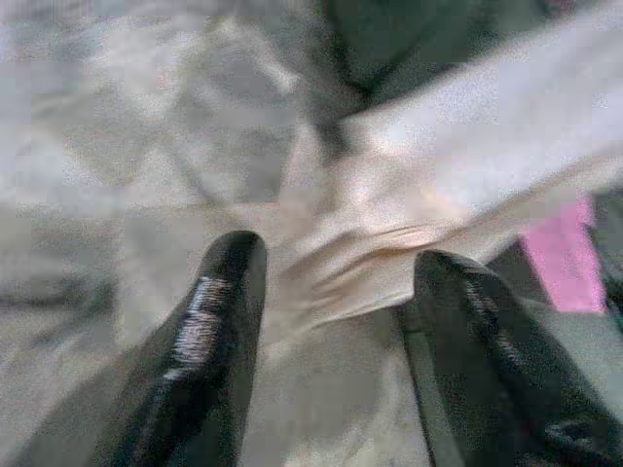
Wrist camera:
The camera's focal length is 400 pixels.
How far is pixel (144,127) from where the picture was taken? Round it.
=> 31 in
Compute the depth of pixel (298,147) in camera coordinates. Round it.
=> 41 in
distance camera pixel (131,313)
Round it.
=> 26 in
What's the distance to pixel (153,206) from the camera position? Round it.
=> 30 in
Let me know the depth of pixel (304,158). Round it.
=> 42 in
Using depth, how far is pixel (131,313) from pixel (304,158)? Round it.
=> 23 in
